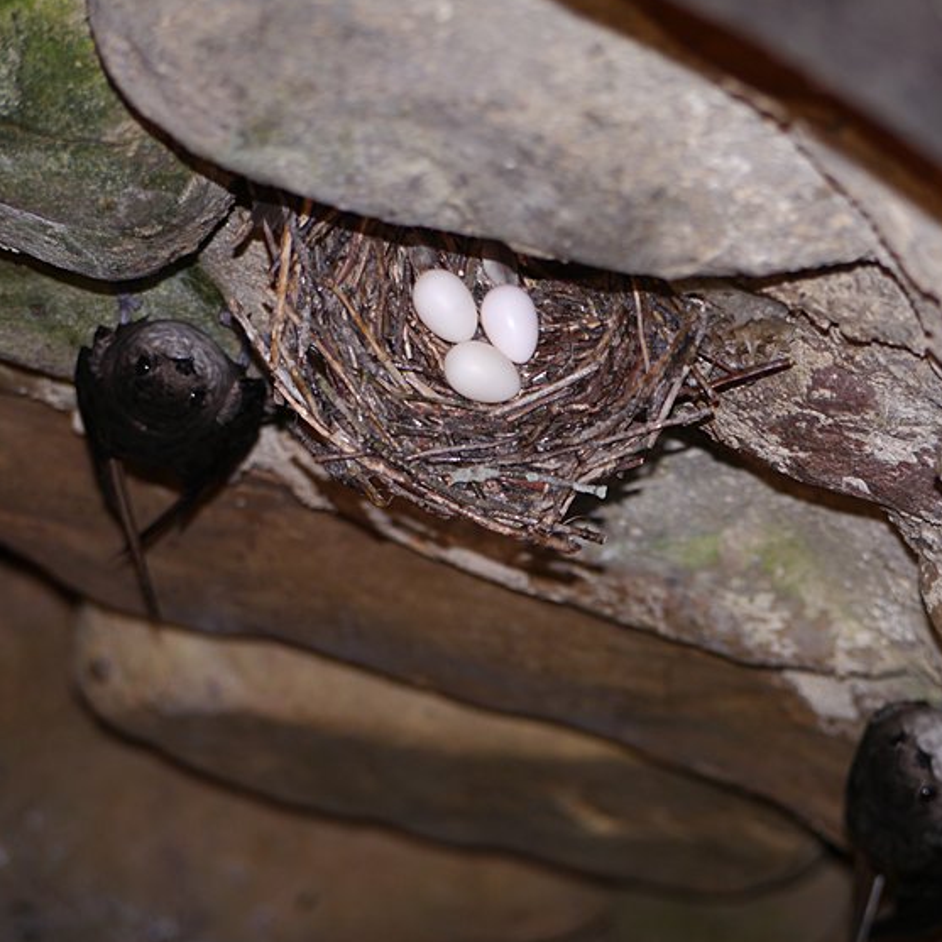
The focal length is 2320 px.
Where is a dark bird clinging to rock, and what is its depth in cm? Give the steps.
Pixel: (164, 420)
Edges: (158, 616), (161, 322)
Span in pixels = √((161 - 158)² + (616 - 322)²) = 294 px
Physical span ≈ 7.5 cm
Depth = focal length · physical span / span in pixels = 2320 · 7.5 / 294 = 59.2 cm
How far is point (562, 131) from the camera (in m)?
0.46
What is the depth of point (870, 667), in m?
0.66
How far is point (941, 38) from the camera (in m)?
0.39
